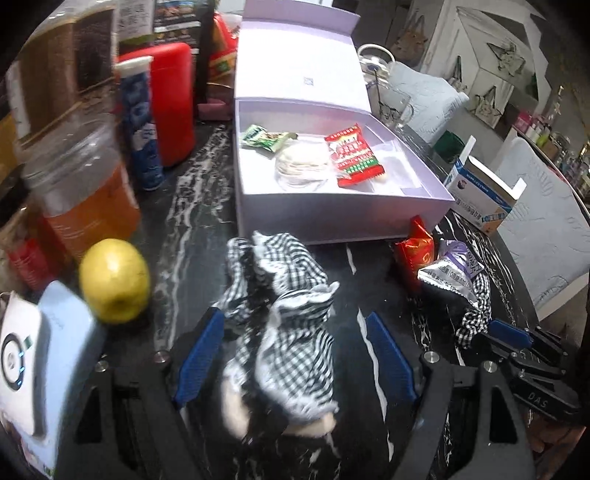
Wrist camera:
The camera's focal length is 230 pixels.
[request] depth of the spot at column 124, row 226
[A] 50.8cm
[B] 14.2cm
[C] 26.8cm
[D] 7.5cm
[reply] [B]
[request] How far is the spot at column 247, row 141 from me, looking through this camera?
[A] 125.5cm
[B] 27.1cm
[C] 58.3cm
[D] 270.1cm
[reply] [B]
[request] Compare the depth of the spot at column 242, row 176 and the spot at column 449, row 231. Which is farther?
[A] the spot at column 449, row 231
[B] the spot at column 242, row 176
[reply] [A]
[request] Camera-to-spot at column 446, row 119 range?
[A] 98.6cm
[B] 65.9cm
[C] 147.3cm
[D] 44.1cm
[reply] [D]
